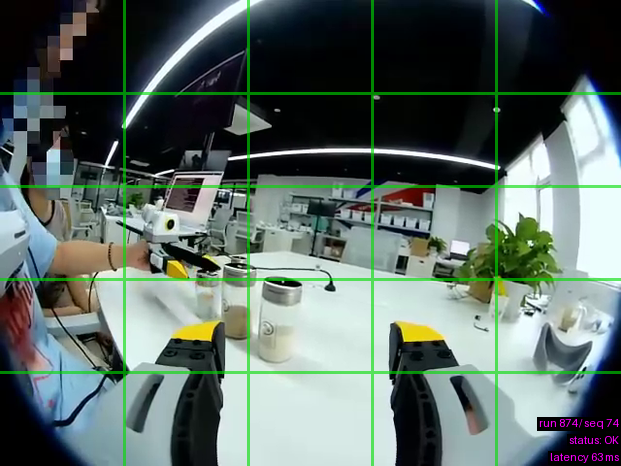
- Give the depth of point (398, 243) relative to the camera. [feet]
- 4.9 feet
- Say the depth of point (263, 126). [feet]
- 10.6 feet
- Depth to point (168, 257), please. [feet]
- 1.0 feet
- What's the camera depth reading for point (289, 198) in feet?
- 17.6 feet
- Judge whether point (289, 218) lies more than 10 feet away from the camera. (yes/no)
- yes
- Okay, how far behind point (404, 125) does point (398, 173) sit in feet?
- 6.8 feet
